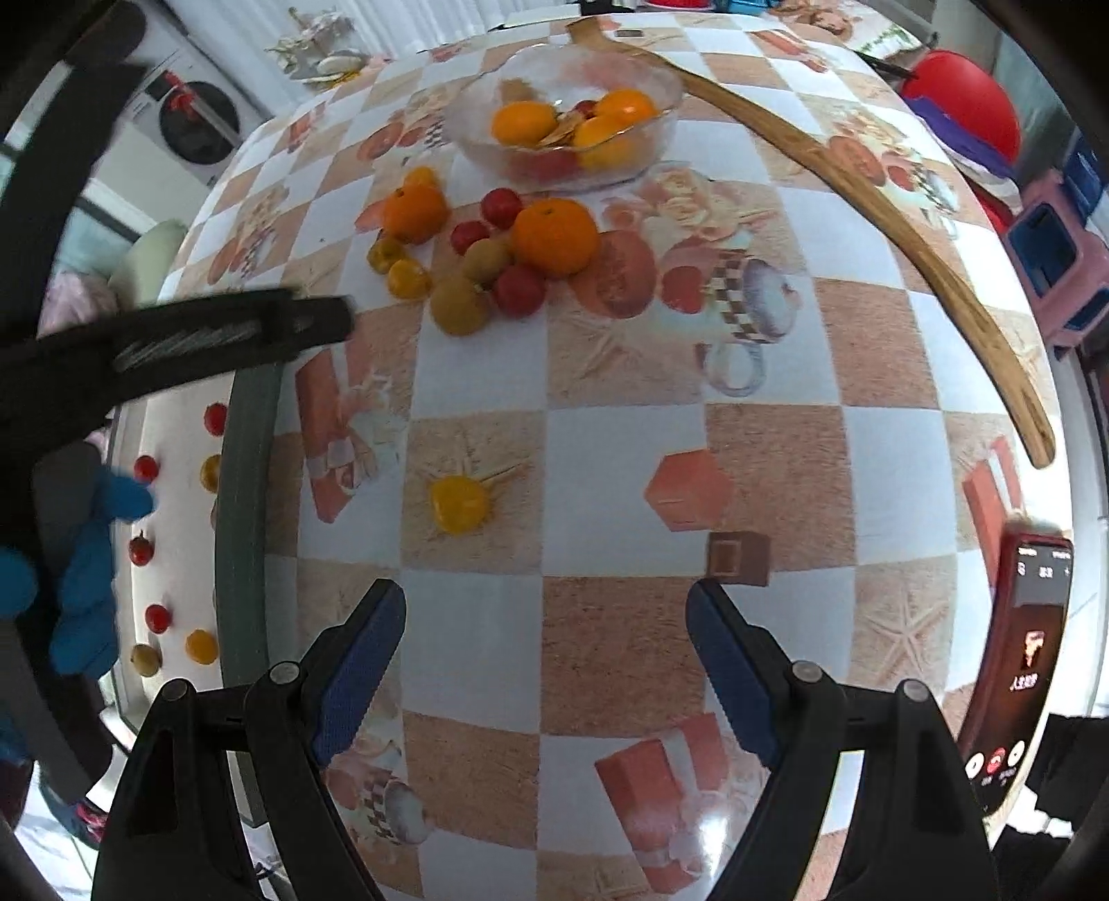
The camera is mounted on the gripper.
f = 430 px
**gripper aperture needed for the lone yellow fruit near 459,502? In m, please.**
~0.023 meters

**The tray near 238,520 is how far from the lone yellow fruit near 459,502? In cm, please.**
~12.8 centimeters

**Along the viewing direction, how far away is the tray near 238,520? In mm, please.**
~179 millimeters

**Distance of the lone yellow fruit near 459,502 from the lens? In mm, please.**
~159 millimeters

